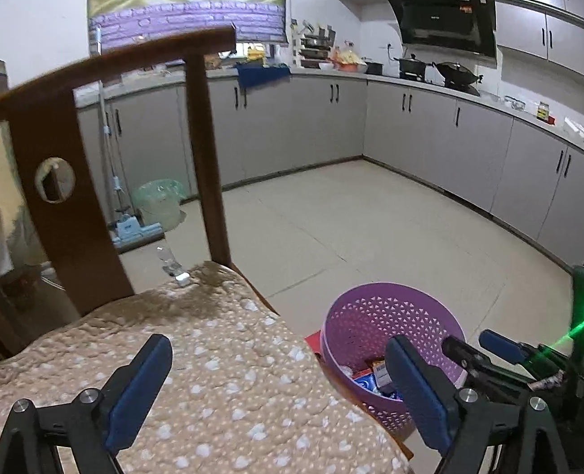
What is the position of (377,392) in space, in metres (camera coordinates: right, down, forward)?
(0.146, 0.254, 0.390)

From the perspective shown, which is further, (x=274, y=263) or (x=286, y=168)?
(x=286, y=168)

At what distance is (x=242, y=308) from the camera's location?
1.164ft

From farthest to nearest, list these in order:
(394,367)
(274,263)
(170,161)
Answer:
1. (170,161)
2. (274,263)
3. (394,367)

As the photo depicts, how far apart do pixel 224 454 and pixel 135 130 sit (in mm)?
1478

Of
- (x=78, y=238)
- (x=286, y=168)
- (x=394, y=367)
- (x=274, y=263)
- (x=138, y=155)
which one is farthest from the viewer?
(x=286, y=168)

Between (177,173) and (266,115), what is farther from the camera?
(266,115)

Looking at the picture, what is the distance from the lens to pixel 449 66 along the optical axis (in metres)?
1.52

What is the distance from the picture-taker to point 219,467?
0.590 ft

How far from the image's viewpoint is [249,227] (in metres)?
1.38

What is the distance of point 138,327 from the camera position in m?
0.32

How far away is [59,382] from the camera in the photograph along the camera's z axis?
0.23 metres

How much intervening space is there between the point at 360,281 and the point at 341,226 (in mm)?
415

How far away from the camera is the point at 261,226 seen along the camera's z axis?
1.39 meters

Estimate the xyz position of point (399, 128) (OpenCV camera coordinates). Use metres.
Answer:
(0.840, -0.853, 1.924)

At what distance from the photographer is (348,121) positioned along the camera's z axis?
2.07 meters

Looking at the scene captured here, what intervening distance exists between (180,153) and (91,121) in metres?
0.55

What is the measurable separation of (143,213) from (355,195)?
4.101 ft

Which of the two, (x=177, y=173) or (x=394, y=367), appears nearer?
(x=394, y=367)

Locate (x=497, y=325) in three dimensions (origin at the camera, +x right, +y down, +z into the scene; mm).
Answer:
(825, 328, 830)

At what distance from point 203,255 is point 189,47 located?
40.57 inches

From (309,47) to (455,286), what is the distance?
2.14 meters

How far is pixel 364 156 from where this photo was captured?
233.3cm
